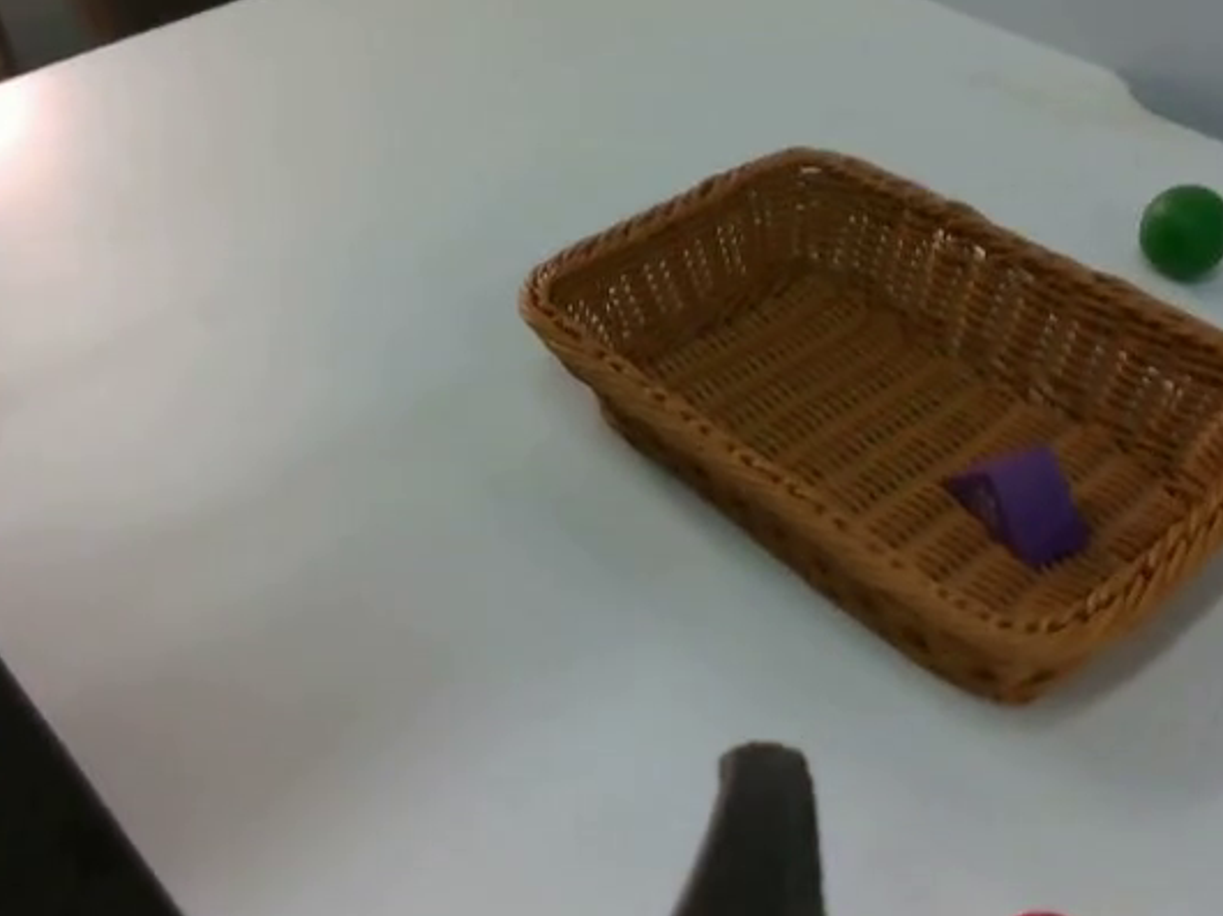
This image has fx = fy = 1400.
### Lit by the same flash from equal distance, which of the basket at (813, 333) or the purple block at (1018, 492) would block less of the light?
the purple block

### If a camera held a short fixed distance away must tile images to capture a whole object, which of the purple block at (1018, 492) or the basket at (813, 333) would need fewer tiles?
the purple block

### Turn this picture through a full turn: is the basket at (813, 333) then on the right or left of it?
right

